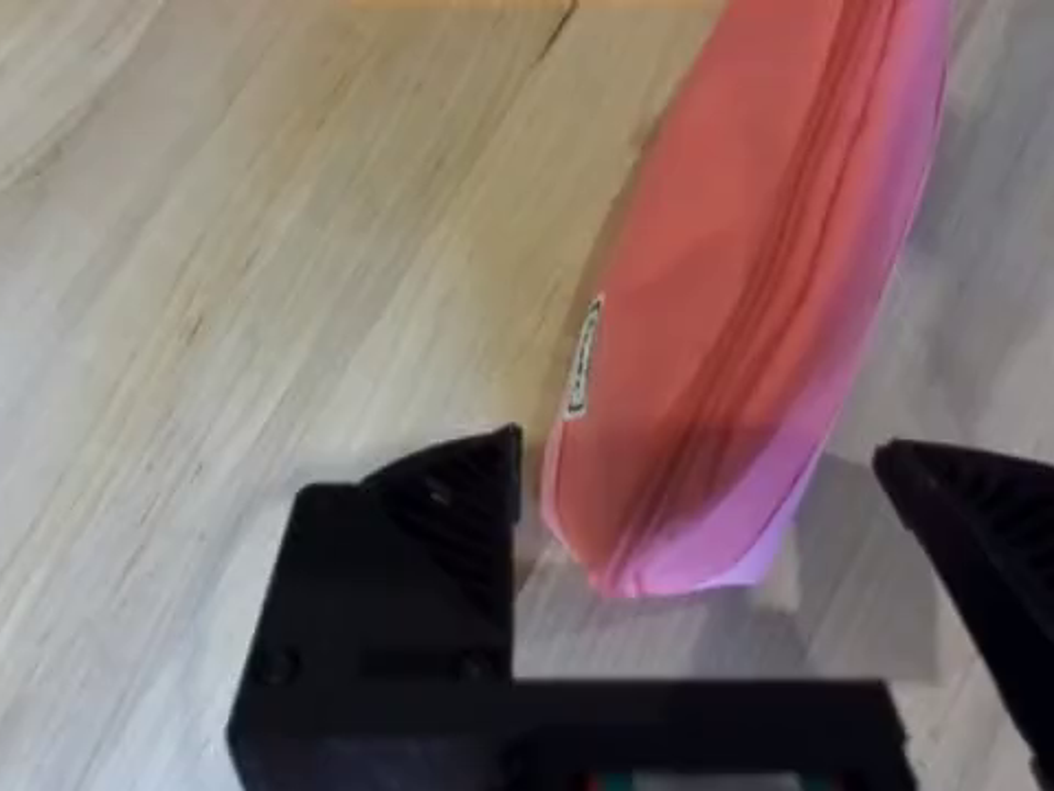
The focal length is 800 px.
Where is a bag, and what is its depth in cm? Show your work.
Pixel: (782, 172)
Endpoints: (617, 239), (866, 330)
Apparent span = sqrt((866 - 617)**2 + (330 - 239)**2) = 265 px
Physical span ~ 7.3 cm
Distance = focal length * physical span / apparent span = 800 * 7.3 / 265 = 22.0 cm
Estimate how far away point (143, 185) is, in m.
0.30
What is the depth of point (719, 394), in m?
0.19
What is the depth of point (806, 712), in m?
0.09
